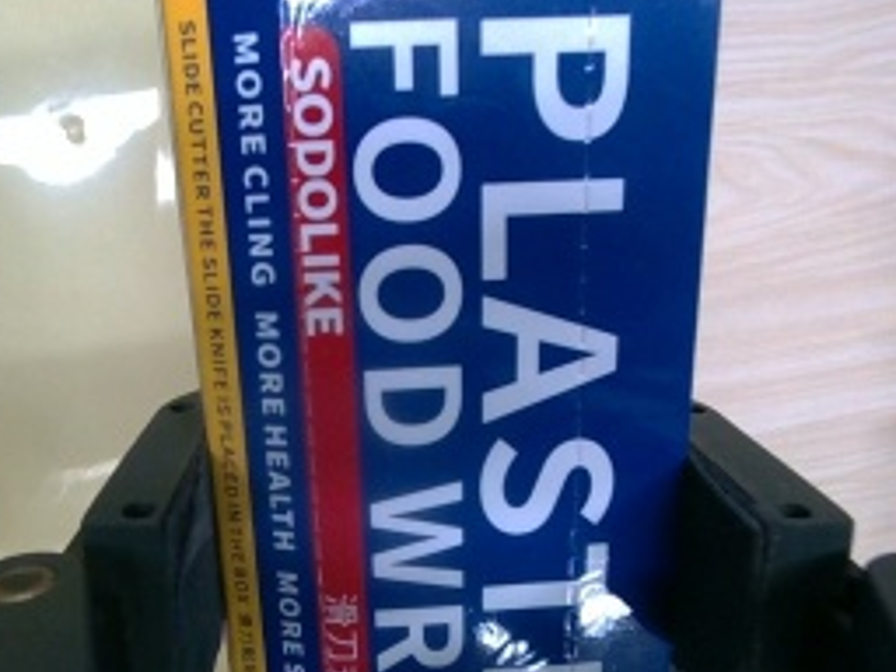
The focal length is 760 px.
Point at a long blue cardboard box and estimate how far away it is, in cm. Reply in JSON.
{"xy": [442, 124], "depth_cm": 7.4}
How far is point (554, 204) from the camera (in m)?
0.076
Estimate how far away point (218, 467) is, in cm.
8.3
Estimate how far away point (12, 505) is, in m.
0.327
